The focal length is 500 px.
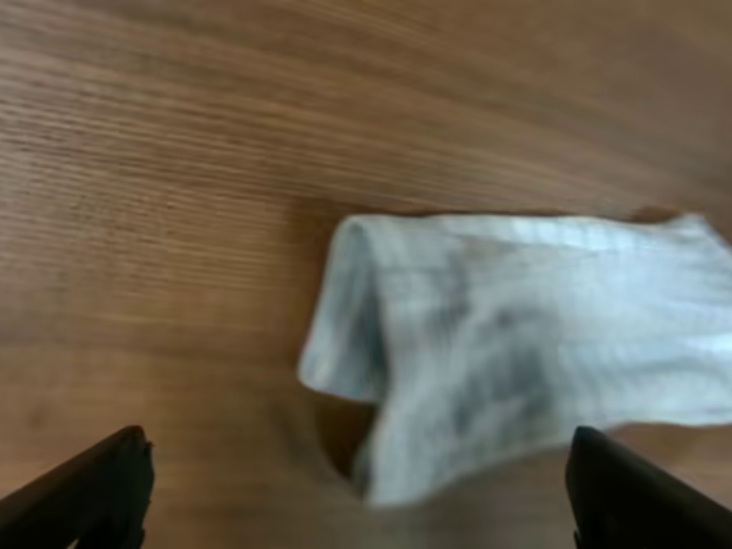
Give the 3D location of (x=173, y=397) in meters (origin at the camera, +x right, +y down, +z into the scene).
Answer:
(-0.060, 0.038, 0.154)

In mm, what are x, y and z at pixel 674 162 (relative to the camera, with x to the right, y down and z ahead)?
(138, -50, 220)

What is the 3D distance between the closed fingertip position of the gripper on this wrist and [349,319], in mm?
80

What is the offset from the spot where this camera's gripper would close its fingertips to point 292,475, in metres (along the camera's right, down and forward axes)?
(-0.025, 0.037, 0.079)

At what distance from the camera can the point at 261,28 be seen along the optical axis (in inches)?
5.75

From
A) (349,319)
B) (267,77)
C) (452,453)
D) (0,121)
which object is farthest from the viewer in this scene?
(452,453)

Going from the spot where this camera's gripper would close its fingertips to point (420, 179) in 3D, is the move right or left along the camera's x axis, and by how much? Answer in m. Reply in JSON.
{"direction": "right", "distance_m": 0.020}

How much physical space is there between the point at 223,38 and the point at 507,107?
0.102 m

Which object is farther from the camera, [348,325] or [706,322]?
[706,322]

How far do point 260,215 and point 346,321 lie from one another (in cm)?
4.7

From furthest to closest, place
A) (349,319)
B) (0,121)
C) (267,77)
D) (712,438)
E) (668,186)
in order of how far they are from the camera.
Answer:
(712,438), (668,186), (349,319), (267,77), (0,121)

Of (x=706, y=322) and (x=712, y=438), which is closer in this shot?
(x=706, y=322)

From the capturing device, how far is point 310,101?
0.155m

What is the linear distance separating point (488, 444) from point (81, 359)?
0.501 ft

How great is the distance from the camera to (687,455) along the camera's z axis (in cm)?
26.0

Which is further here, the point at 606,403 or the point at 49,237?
the point at 606,403

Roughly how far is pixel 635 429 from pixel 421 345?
0.136 metres

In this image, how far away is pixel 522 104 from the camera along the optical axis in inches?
7.27

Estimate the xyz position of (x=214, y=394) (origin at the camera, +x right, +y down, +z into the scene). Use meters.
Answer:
(-0.049, 0.039, 0.159)

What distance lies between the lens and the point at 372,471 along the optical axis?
186mm

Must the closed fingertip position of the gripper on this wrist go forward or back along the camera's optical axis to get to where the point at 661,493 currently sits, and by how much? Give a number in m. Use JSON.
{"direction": "back", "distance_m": 0.027}

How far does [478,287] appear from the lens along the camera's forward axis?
0.189 meters

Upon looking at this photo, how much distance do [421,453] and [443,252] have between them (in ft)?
0.258

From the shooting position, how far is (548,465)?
22.2 centimetres

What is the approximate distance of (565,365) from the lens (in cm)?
21.1

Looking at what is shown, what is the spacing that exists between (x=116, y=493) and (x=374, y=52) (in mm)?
141

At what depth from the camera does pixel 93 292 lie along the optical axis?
0.463 feet
